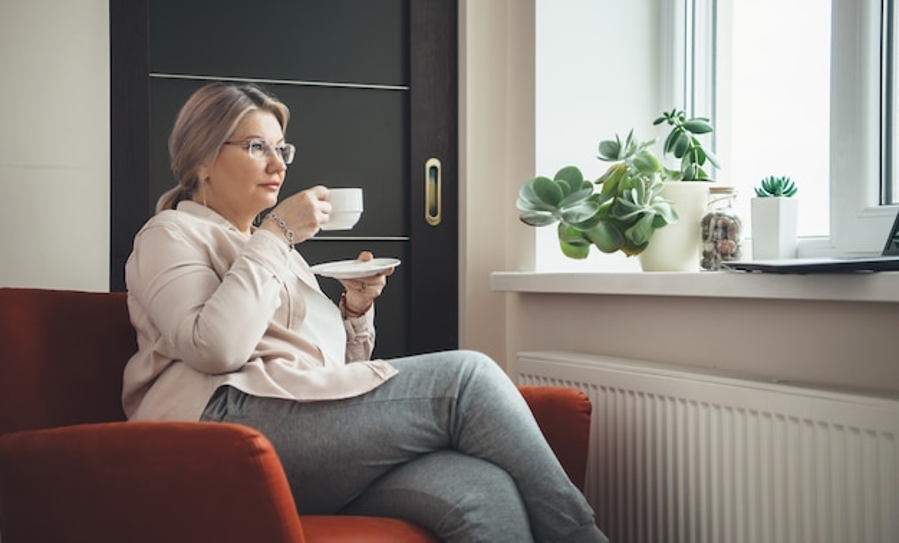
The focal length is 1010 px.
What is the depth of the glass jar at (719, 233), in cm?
222.7
